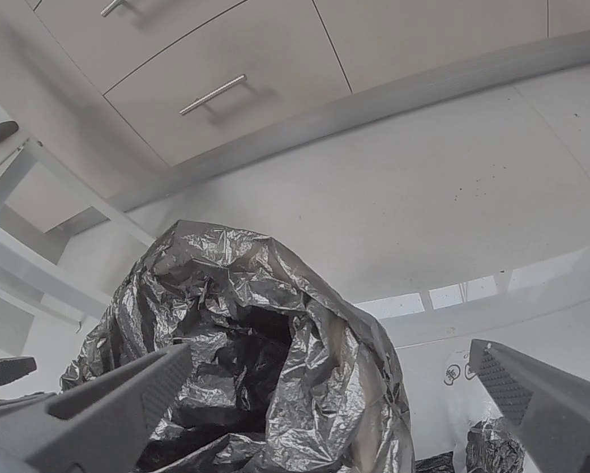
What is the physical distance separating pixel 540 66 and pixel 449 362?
60.9 centimetres

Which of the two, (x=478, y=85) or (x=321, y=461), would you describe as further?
(x=478, y=85)

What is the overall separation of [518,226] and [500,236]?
3.1 centimetres

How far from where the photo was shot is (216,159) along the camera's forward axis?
72.2 centimetres

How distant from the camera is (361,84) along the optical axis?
1.522 ft

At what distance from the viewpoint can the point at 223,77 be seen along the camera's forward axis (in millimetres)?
473

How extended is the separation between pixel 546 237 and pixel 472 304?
0.459 feet

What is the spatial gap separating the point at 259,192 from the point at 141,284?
446 millimetres

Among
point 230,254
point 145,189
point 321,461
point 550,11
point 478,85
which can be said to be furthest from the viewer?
point 145,189

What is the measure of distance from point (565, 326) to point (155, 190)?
3.151 ft

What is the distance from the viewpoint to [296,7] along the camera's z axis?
1.185 feet

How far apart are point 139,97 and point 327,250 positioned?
0.473 metres

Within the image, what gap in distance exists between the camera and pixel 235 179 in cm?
71.3

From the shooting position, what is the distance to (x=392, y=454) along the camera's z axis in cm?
9.7

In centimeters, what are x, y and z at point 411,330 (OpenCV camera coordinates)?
(14.3, 12.1, 34.2)

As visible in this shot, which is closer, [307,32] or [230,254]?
[230,254]

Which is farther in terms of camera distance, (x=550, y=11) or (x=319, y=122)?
(x=319, y=122)

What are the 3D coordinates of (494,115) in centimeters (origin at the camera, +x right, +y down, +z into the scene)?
(37.5, -22.0, 44.2)

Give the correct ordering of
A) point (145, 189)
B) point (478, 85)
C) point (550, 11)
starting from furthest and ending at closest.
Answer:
point (145, 189)
point (478, 85)
point (550, 11)

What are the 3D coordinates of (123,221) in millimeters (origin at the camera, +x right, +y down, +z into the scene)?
(-405, -27, 640)

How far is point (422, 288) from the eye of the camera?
36.3 centimetres

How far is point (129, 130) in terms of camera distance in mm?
580

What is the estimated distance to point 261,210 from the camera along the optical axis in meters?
0.601
